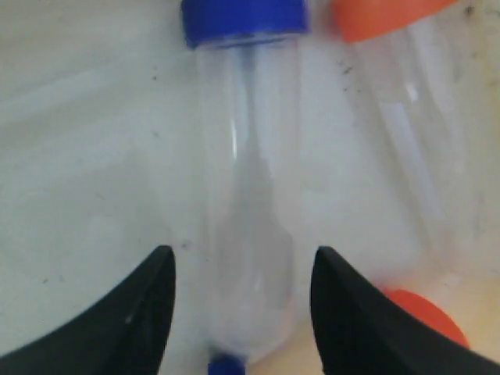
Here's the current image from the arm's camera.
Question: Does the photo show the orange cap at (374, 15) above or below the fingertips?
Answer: Above

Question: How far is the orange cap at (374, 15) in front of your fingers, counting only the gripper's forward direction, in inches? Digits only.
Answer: 0.6

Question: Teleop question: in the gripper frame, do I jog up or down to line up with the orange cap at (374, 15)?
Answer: up

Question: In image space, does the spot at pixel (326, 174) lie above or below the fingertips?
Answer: Above

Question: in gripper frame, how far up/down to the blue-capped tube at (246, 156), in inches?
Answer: up: 1.2

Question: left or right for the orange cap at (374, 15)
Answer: right

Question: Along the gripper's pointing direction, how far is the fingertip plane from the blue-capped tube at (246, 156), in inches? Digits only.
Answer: 0.8

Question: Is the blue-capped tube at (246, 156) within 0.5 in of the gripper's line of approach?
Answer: No

